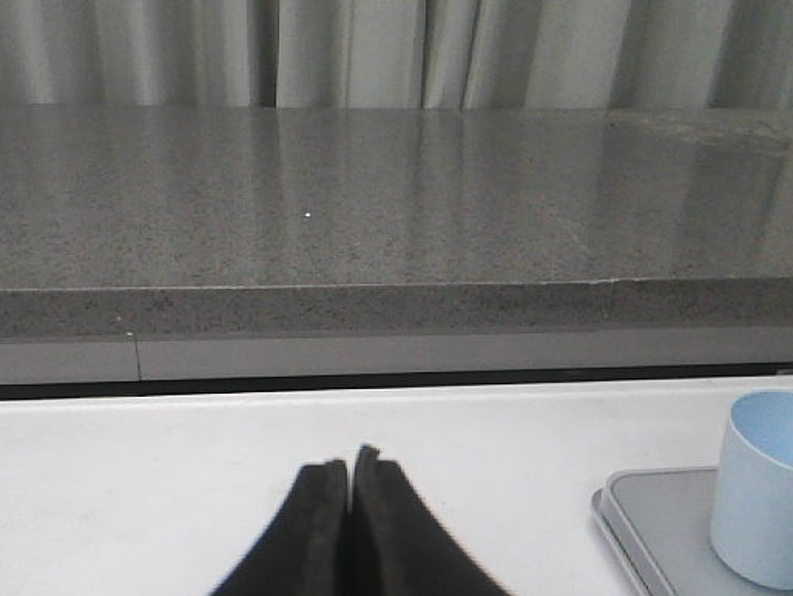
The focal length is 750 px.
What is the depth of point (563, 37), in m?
1.133
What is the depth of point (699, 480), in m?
0.474
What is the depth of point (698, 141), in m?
0.981
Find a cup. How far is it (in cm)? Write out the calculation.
Position in the image: (776, 497)
Edge pixels: (775, 391), (775, 587)
Size in pixels = 587 − 391 = 196 px
Real size ≈ 10.0 cm
Distance from the camera = focal length × real size / size in pixels = 750 × 10.0 / 196 = 38.3 cm
